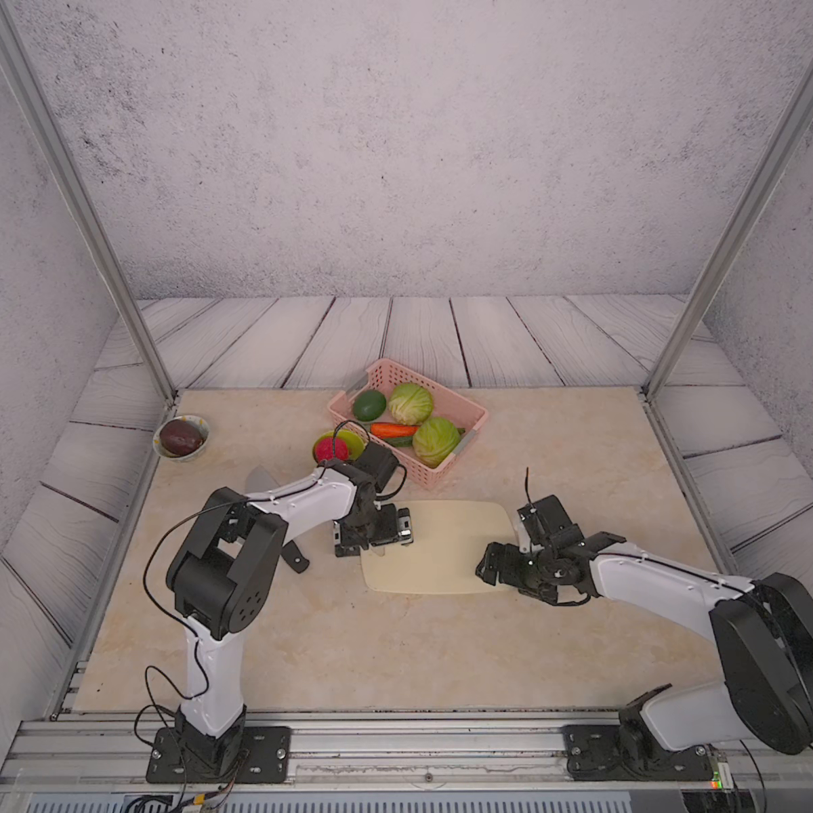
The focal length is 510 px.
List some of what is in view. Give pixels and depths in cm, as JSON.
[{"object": "dark brown fruit", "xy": [179, 436], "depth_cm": 106.5}, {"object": "patterned ceramic bowl", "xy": [201, 423], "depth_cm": 111.8}, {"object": "dark green avocado", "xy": [368, 404], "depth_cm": 115.0}, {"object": "aluminium front rail", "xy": [428, 757], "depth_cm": 75.6}, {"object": "orange carrot", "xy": [381, 429], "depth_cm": 112.0}]
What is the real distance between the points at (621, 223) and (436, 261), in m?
0.351
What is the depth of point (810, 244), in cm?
81.1
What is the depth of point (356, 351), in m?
1.185
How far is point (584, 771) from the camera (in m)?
0.728
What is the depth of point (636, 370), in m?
1.232
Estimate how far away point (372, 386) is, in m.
1.198
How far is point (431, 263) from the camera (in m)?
1.022
